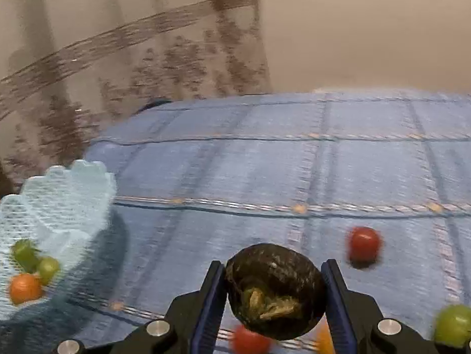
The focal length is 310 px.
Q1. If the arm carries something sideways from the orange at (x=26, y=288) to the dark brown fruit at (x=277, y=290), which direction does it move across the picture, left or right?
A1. right

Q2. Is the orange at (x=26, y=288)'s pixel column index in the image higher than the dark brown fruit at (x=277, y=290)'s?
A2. no

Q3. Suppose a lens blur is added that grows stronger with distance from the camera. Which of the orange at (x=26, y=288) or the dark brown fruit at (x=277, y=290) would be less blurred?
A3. the dark brown fruit

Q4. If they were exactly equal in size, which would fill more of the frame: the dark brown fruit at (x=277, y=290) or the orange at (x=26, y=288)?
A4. the dark brown fruit

